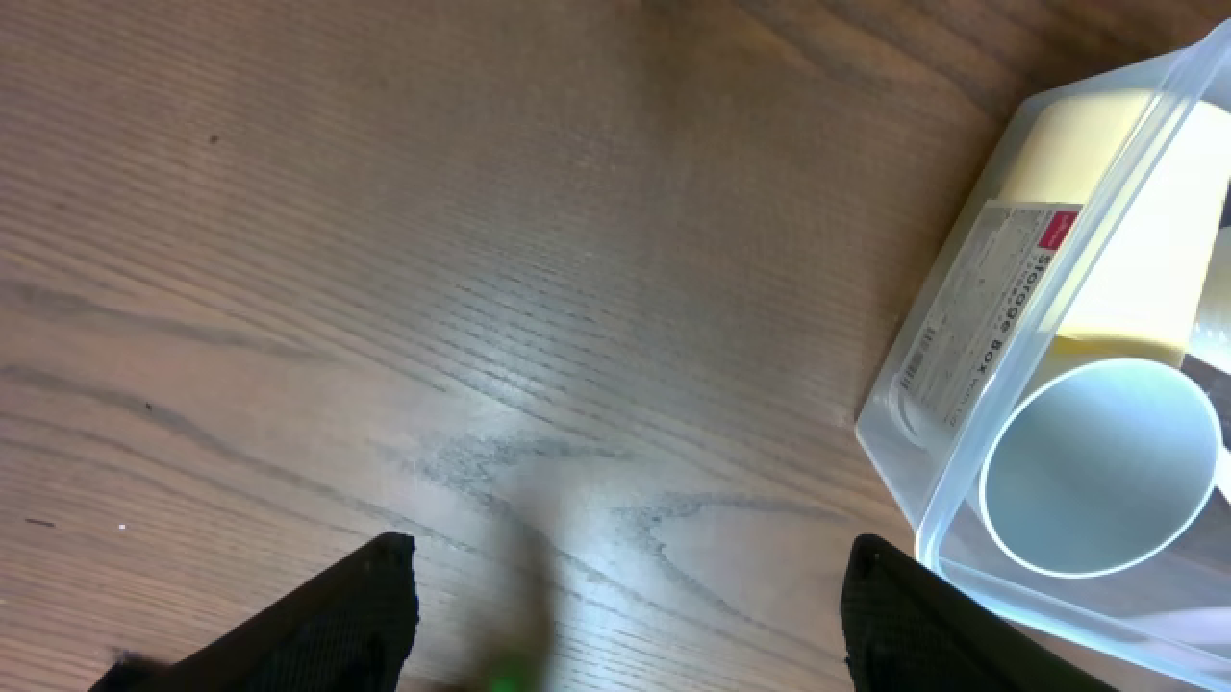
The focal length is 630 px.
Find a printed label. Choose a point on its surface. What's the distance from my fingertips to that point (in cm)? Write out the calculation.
Where the fingertips would meet: pixel (614, 568), depth ≈ 9.5 cm
Printed label: pixel (1020, 231), depth ≈ 20.9 cm
Ahead = object depth - fingertip depth = 20.9 - 9.5 = 11.4 cm
Right of the fingertips ≈ 13.6 cm
Down from the fingertips ≈ -7.3 cm
Total distance = √(ahead² + right² + down²) = √(11.4² + 13.6² + (-7.3)²) = 19.2 cm
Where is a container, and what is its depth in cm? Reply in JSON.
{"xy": [1178, 593], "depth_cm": 31.0}
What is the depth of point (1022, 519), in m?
0.21
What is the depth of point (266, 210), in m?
0.26
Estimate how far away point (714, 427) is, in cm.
28.9
